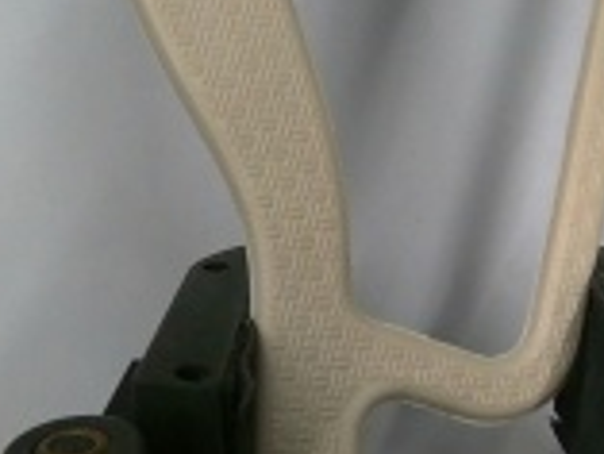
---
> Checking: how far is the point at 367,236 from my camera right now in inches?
approx. 4.7 inches
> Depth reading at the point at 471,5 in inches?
approx. 5.2 inches
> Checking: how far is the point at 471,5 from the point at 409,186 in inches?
approx. 1.3 inches
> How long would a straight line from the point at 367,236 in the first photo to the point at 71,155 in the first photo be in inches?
approx. 1.8 inches
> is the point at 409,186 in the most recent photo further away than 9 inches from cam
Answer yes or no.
no
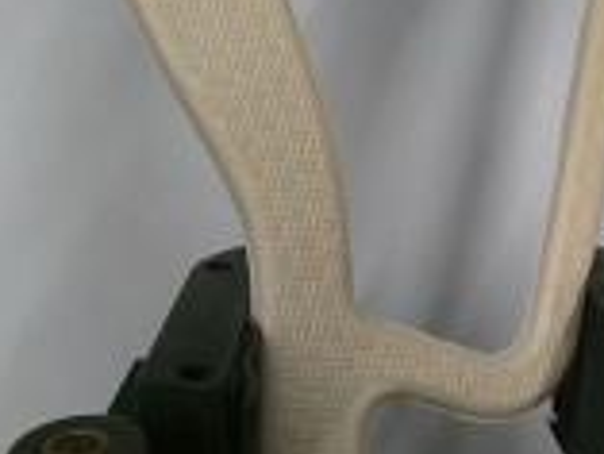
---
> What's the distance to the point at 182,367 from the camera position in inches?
approx. 3.0 inches
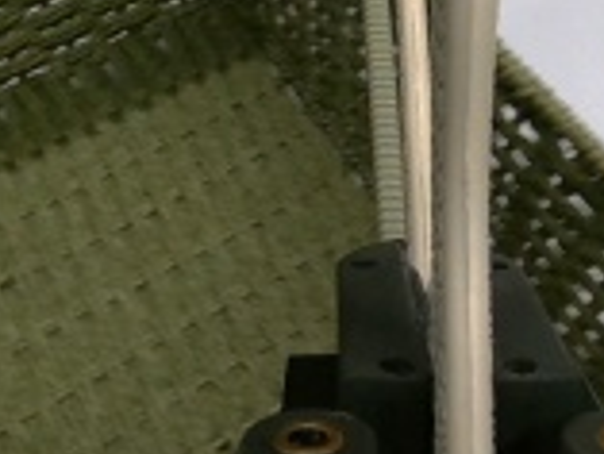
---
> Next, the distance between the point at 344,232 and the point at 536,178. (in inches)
approx. 4.3 inches
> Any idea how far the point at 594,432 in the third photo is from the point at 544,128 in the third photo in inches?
approx. 6.1 inches
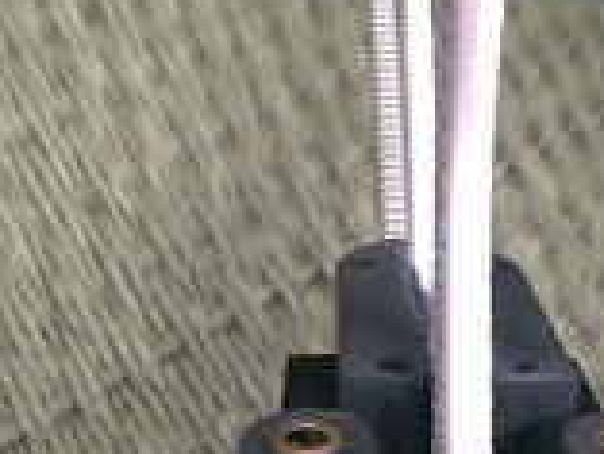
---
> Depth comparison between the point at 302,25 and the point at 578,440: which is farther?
the point at 302,25
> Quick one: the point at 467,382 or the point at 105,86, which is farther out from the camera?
the point at 105,86
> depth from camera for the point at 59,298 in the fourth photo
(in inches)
approx. 8.1 inches
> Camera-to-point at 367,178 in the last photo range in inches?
approx. 8.8 inches
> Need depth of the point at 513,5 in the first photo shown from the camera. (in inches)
approx. 5.2 inches
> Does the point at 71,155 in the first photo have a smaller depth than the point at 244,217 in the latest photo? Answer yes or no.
yes
